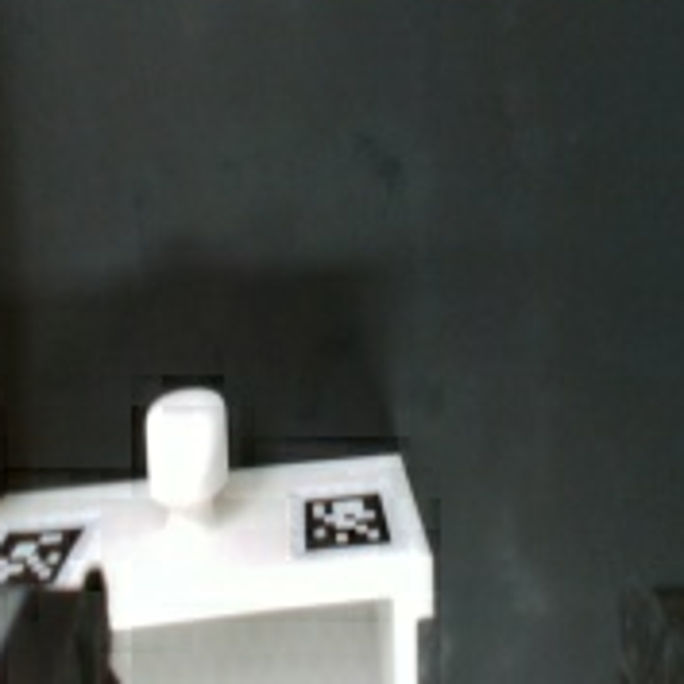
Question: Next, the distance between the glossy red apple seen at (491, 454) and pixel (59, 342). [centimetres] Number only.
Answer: Glossy red apple not found

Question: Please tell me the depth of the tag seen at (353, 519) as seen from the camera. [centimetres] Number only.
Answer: 14.9

